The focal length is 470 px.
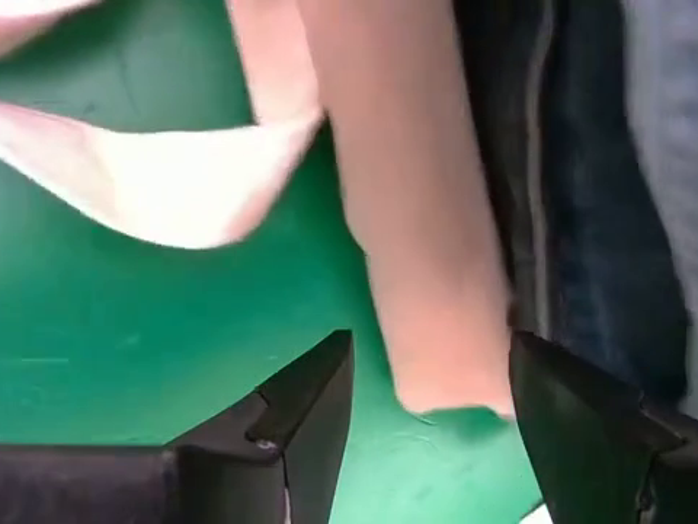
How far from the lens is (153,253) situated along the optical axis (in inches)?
4.81

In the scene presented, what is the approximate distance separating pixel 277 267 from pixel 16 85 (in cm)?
7.2

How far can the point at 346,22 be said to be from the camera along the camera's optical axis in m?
0.11

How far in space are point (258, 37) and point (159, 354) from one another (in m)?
0.08

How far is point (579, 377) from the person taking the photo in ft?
0.24

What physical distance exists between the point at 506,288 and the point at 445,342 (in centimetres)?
2.3

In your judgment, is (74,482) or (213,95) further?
(213,95)

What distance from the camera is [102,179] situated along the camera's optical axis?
0.10m

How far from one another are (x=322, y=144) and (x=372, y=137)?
0.082ft

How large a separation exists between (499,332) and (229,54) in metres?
0.11

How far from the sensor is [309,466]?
6.9 cm

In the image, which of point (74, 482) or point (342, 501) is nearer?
point (74, 482)

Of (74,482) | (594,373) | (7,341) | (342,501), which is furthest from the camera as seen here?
(342,501)

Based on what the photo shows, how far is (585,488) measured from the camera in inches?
2.62

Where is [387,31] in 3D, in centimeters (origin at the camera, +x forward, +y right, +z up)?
(10.8, 0.9, 5.3)

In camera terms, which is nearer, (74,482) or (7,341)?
(74,482)

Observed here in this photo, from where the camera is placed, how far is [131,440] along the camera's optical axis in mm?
124

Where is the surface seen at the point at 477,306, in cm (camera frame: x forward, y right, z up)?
(13.2, 3.7, -1.3)

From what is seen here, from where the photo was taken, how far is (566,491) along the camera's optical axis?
0.07 meters

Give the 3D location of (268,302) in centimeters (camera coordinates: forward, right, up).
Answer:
(13.7, -2.3, -1.1)

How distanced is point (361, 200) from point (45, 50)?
0.257 feet

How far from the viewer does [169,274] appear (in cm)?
12.4

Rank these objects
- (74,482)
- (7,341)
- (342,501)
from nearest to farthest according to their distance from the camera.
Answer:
(74,482), (7,341), (342,501)
